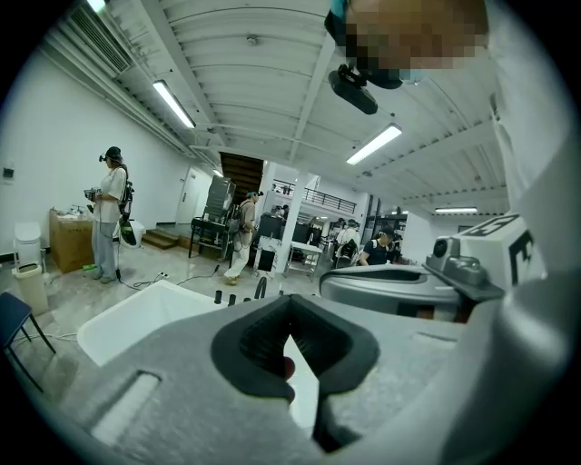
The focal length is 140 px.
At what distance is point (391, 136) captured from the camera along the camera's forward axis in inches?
52.38

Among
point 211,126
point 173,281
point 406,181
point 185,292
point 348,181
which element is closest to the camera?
point 185,292

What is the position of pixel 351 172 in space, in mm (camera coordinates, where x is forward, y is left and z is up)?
(3311, -1617, 1571)

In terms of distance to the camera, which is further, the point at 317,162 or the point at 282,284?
the point at 317,162

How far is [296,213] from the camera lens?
10.951 ft

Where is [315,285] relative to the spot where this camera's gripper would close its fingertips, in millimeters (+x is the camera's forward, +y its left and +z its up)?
(2954, -568, -1224)

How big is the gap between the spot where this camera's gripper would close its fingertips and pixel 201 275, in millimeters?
2687

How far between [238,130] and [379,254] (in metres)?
3.600

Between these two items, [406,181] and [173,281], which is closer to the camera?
[173,281]

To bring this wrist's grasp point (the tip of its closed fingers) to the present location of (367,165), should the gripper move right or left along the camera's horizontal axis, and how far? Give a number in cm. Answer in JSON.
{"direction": "right", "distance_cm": 176.1}

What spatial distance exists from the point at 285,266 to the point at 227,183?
8.580ft

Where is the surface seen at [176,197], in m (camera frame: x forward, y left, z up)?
(3.696, 3.757, 1.109)

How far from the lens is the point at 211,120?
1.976m

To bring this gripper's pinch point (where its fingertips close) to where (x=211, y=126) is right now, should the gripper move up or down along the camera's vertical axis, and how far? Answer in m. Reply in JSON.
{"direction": "up", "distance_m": 2.148}

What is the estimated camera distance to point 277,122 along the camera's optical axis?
208.5cm

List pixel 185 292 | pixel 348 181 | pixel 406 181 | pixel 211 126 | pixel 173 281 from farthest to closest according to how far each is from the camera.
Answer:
pixel 348 181, pixel 406 181, pixel 211 126, pixel 173 281, pixel 185 292

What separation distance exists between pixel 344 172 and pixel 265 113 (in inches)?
97.28

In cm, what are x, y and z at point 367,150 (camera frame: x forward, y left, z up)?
(182.0, -120.2, 127.6)

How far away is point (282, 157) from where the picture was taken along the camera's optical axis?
10.448 ft

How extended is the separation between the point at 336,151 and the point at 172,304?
11.242 feet

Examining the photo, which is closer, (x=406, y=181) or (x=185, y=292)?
(x=185, y=292)

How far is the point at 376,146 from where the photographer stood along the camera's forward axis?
5.429 feet

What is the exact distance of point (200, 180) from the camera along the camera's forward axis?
4.678m

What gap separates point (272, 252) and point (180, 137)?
3893 mm

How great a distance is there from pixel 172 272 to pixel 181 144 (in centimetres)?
313.4

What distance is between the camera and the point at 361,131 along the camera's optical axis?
5.929ft

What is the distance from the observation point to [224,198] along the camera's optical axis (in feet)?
10.823
